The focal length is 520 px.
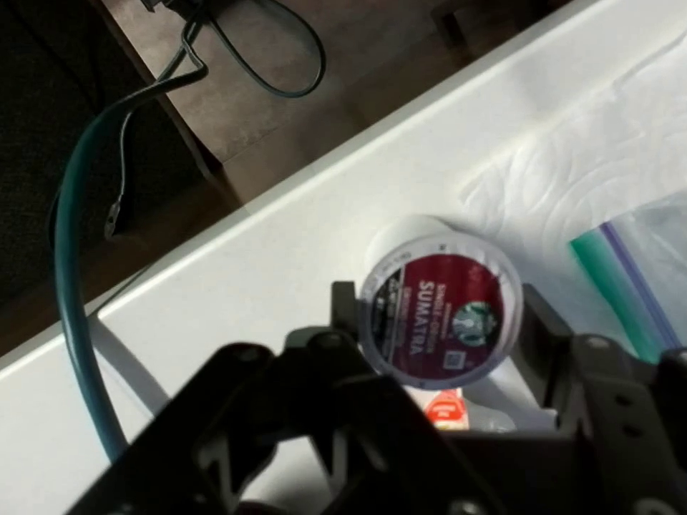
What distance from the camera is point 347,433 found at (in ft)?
0.315

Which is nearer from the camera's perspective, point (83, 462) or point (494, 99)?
point (494, 99)

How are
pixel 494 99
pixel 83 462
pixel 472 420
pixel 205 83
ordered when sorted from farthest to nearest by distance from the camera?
pixel 205 83, pixel 83 462, pixel 472 420, pixel 494 99

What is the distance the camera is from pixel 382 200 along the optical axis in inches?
7.43

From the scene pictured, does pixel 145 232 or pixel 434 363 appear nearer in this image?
pixel 434 363

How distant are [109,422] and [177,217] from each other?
918 mm

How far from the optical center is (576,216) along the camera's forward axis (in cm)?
19.0

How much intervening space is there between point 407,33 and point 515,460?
99.8 centimetres

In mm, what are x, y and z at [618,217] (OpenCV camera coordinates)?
(99, -14, 190)

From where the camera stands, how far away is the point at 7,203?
108.1cm

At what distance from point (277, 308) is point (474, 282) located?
0.082 metres

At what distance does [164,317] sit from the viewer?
202 mm

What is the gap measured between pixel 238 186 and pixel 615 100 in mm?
939

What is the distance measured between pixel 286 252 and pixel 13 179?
1.101m

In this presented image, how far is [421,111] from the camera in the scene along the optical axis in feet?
0.593

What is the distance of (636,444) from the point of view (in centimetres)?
8.4

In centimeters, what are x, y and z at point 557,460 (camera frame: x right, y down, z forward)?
(3.6, 3.5, 9.0)

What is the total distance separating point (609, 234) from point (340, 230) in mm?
96

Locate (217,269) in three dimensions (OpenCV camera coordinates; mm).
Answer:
(-47, 4, 196)

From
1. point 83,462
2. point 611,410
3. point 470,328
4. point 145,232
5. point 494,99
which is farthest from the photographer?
point 145,232

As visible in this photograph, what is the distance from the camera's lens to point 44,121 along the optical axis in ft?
3.373

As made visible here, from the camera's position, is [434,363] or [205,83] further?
[205,83]

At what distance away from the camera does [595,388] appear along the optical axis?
0.326ft
